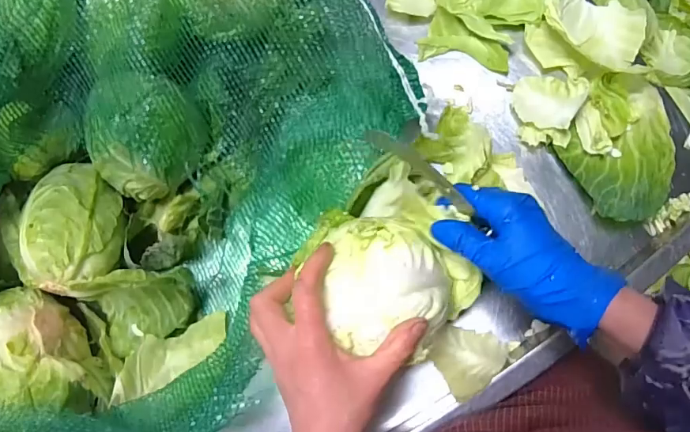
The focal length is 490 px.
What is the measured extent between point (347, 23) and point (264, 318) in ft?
0.850

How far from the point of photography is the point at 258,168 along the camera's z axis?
438 mm

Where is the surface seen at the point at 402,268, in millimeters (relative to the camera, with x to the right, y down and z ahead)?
(40, 36, 336)

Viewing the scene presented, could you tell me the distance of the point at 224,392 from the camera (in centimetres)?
36.3

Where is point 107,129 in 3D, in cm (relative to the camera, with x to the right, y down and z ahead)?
(-20.3, -7.9, 38.4)

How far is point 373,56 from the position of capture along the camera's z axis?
0.404 metres

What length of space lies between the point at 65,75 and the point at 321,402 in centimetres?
36.0

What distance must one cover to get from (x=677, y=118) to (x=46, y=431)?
0.679m

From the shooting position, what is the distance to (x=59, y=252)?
0.375 meters

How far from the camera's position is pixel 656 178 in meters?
0.397

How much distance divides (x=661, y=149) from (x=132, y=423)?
1.806 ft

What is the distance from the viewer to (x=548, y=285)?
299 millimetres

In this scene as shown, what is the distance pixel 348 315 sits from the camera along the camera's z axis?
0.333m

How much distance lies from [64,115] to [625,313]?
0.489 metres

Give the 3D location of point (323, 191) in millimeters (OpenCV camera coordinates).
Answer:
(-19, -22, 436)

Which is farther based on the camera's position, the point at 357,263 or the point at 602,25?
the point at 602,25

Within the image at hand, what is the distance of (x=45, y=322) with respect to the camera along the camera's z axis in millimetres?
382

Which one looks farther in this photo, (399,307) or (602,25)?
(602,25)

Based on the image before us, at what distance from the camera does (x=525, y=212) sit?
0.321 meters

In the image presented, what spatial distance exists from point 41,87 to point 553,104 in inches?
18.80
